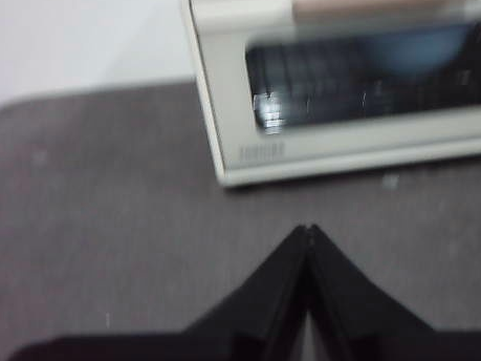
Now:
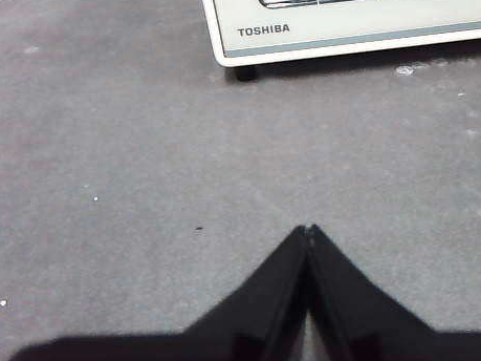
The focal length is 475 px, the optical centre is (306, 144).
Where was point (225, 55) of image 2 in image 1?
[226, 171]
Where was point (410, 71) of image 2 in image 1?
[394, 184]
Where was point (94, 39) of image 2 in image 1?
[100, 147]
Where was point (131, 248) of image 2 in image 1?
out of view
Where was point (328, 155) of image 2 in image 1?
hidden
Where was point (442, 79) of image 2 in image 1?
[425, 189]
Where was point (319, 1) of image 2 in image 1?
[311, 121]
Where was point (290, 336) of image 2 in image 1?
on the gripper
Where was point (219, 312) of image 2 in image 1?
on the gripper
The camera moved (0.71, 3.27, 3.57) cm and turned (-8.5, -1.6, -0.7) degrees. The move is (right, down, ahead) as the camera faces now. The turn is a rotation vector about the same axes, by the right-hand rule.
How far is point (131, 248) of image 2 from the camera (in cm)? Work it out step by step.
Match in image 1: out of view, so can't triangulate
Depth by eye ≈ 27.6 cm
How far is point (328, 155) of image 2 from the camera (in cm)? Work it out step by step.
Match in image 1: hidden, so can't triangulate
Depth by eye ≈ 33.1 cm
